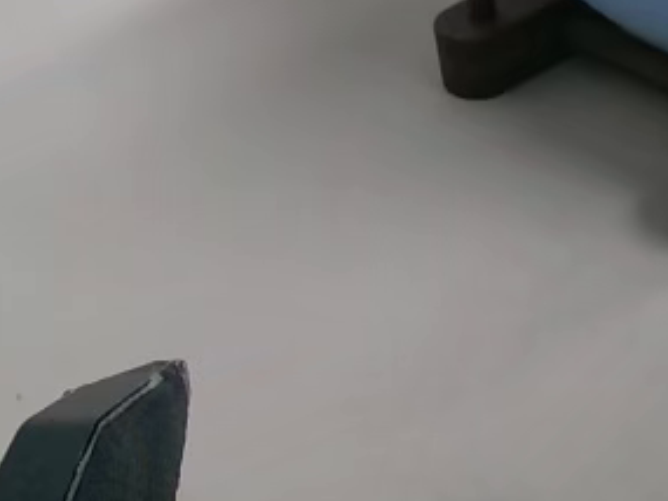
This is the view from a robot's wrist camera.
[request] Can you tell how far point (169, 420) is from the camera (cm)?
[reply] ~9.7 cm.
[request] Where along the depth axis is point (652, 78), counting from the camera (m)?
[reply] ~0.237 m.
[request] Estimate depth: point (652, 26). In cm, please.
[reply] ~20.6 cm.
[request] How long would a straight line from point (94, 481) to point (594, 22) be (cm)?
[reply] ~21.4 cm.
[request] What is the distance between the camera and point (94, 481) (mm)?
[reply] ~73 mm.
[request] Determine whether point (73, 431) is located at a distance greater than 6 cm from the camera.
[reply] Yes.
